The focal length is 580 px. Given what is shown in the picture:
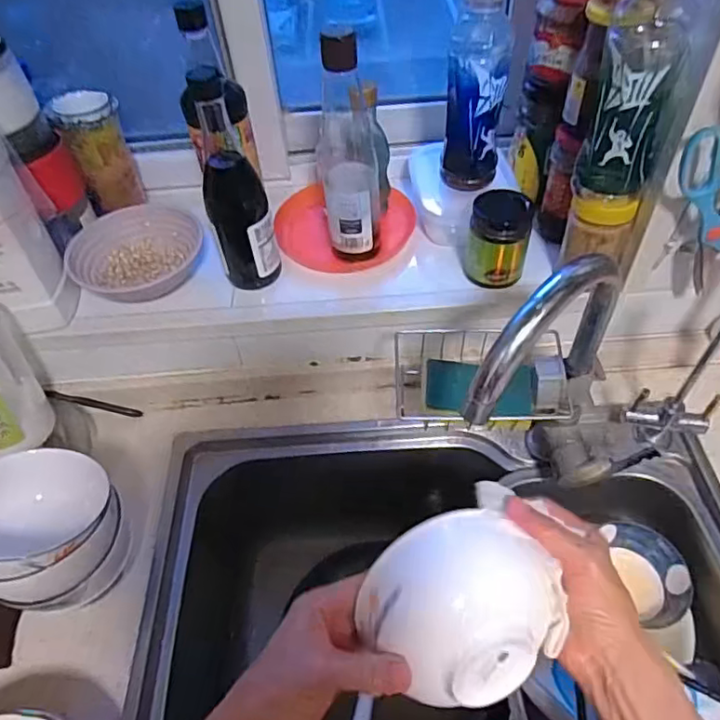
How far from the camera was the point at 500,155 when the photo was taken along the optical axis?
73.7 cm

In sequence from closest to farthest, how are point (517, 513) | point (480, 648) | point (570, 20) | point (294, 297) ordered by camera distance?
point (480, 648) → point (517, 513) → point (570, 20) → point (294, 297)

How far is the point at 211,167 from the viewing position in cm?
60.0

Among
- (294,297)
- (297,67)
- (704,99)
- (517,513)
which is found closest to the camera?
(517,513)

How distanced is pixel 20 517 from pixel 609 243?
0.635 metres

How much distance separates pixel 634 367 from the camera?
726 millimetres

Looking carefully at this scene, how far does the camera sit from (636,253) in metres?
0.617

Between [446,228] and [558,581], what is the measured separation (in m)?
0.497

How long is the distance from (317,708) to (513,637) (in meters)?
0.126

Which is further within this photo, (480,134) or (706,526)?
(480,134)

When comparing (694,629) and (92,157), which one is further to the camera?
(92,157)

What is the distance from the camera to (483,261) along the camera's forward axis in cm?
66.5

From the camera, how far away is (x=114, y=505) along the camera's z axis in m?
0.526

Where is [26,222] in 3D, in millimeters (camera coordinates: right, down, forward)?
(-347, -143, 599)

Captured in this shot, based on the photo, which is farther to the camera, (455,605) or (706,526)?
(706,526)

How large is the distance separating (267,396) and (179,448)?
4.97 inches

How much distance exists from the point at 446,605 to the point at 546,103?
58.0 cm

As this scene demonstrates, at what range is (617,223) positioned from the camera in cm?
60.4

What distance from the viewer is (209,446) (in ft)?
2.295

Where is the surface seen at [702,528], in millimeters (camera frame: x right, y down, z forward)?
(354, 174, 595)

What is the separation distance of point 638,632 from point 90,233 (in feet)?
2.219

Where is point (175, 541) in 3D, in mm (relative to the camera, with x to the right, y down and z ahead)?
(-202, 199, 631)

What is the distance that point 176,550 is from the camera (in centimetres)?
62.5
